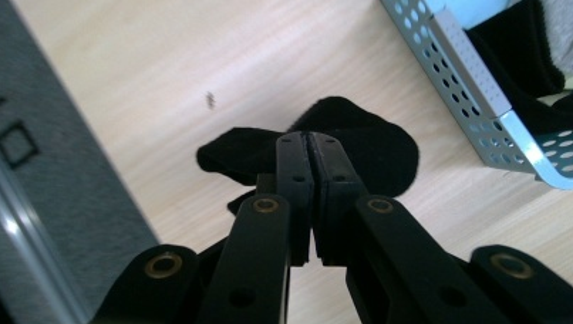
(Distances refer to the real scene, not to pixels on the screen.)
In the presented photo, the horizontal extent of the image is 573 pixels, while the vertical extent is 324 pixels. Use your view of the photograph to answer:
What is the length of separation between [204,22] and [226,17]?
2.2 centimetres

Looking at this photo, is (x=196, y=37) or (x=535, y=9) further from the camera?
(x=196, y=37)

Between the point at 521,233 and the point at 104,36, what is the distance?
43.3 centimetres

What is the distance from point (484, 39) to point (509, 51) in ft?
0.08

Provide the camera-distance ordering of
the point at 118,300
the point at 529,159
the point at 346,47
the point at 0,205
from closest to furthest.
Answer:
the point at 118,300
the point at 529,159
the point at 346,47
the point at 0,205

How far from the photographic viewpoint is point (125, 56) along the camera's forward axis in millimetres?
289

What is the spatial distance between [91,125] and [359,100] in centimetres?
25.4

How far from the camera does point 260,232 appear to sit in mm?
67

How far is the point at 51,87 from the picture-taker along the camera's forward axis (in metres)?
0.94

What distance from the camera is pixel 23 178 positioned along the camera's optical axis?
947mm

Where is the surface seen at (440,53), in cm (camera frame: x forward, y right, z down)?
(24.0, 12.0, -8.5)

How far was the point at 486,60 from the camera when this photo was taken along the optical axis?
229 millimetres

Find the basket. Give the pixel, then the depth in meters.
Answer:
(482,95), 0.203 meters

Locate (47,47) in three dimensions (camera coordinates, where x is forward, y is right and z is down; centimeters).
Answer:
(29.1, -22.9, -11.0)

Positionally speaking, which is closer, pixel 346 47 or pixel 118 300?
pixel 118 300

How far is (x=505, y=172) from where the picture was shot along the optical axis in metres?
0.28

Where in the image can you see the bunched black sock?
[381,151]

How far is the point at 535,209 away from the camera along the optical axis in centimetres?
28.4

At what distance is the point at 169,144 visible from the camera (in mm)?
291
